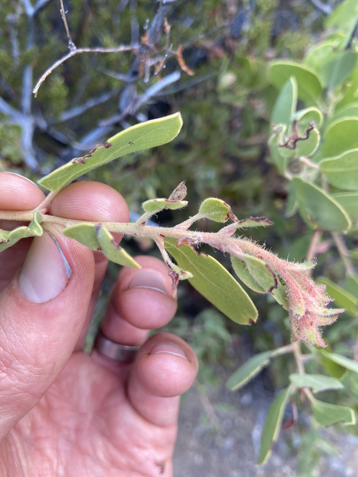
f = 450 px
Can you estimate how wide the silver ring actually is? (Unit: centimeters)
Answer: 0.6cm
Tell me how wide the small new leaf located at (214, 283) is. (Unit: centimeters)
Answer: 0.8cm
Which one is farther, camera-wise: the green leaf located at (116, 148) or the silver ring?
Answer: The silver ring
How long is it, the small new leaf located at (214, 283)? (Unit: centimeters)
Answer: 2.7cm
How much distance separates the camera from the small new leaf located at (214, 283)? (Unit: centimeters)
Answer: 10.1cm
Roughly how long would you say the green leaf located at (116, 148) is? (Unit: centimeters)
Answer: 3.0cm
